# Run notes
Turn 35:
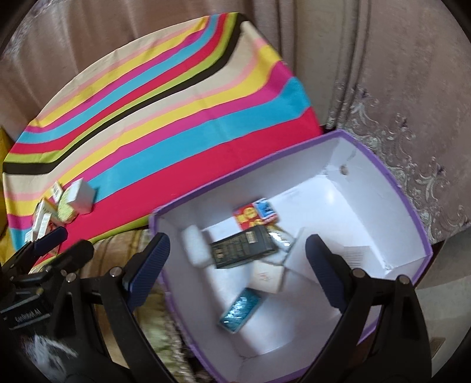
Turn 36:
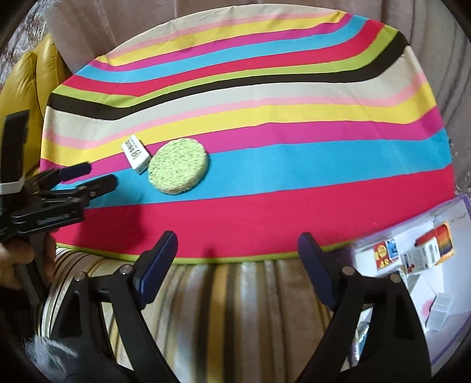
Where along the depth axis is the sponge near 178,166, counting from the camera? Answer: approx. 20.6 centimetres
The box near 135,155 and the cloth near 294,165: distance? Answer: approx. 21.8 centimetres
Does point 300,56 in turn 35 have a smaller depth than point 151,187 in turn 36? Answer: no
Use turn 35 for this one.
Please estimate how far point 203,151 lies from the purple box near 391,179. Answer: approx. 28.4 centimetres
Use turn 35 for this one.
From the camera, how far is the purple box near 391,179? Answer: approx. 19.1 centimetres
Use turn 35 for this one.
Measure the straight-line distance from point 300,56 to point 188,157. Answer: approx. 66.8 centimetres
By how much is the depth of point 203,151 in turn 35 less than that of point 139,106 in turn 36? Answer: 9.1 centimetres
